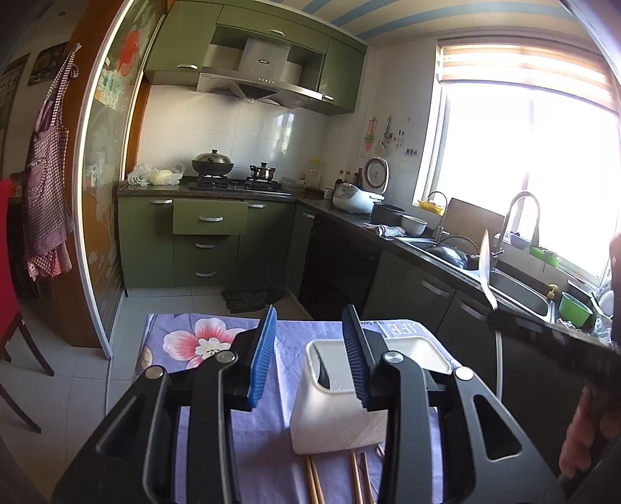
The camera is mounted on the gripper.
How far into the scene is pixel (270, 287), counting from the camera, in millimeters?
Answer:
It's 1927mm away.
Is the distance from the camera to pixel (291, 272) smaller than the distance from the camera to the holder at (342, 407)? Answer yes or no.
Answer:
no
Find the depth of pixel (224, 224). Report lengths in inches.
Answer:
Around 56.4in.
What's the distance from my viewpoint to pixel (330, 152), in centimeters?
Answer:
Close to 215.0cm.
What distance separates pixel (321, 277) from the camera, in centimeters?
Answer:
About 147.3cm.
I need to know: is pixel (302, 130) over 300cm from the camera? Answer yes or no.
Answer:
no
